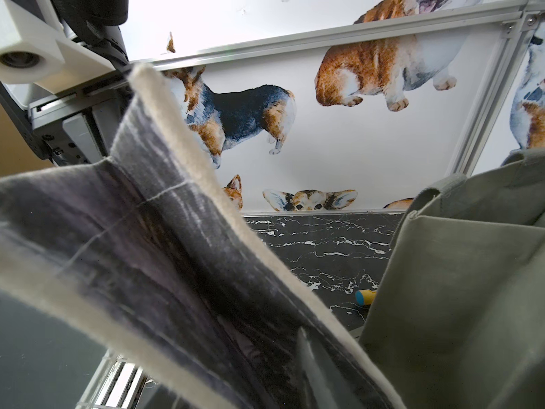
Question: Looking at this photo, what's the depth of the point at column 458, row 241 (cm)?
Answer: 22.1 cm

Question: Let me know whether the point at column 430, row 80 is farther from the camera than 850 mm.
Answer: no

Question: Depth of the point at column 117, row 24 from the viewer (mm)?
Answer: 198 mm

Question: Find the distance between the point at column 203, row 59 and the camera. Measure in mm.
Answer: 519 mm

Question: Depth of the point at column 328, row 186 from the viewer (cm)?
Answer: 71.2 cm

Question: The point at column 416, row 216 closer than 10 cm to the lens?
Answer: no

